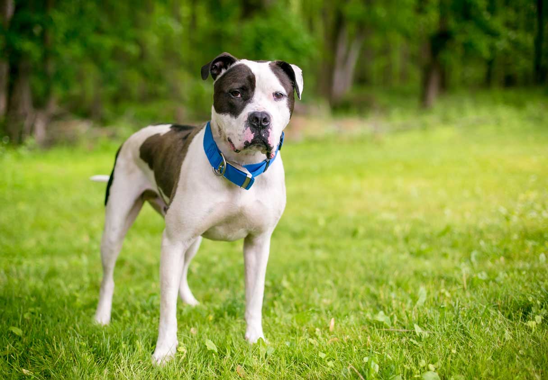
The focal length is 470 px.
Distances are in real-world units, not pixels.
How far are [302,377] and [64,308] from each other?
2.28m

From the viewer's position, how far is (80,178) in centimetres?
1035

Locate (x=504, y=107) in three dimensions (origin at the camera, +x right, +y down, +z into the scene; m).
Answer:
(10.48, -3.73, 21.19)

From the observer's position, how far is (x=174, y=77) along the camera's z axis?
73.3 ft

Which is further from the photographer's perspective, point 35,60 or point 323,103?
point 323,103

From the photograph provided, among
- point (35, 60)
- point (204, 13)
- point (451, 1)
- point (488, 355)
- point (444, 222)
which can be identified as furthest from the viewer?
point (204, 13)

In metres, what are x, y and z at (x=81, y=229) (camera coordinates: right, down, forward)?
(-2.82, 0.59, 6.86)

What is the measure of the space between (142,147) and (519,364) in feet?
10.2

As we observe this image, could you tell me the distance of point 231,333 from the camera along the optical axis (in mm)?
3361

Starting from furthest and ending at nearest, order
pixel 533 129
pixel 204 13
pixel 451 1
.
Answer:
1. pixel 204 13
2. pixel 451 1
3. pixel 533 129

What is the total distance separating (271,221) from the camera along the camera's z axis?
10.6 ft

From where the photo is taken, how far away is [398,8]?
23844mm

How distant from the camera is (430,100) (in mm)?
23156

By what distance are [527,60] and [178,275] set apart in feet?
79.5

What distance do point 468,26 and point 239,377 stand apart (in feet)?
74.4

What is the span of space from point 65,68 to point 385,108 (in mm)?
14459

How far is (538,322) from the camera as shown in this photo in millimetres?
3029

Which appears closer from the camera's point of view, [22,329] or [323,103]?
[22,329]

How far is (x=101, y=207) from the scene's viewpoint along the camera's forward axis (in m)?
8.22

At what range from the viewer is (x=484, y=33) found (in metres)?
21.6

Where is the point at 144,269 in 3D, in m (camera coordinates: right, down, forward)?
(-1.46, 0.89, 5.25)

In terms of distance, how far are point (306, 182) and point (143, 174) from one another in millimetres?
6077
